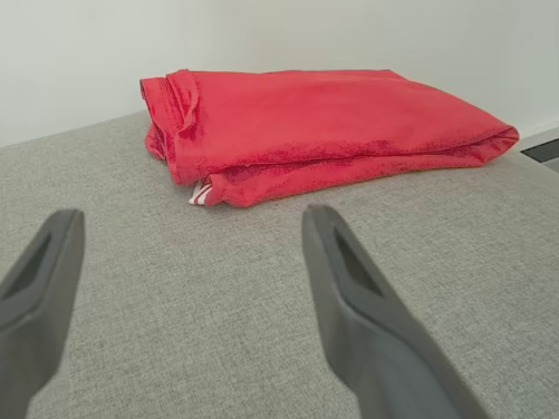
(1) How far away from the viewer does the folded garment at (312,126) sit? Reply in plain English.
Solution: In this image, the depth of the folded garment at (312,126) is roughly 34.5 centimeters.
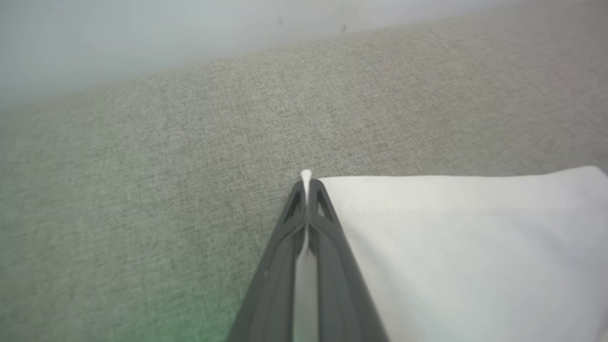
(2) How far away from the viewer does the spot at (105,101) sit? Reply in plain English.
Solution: In this image, the depth of the spot at (105,101) is roughly 11.0 centimeters.
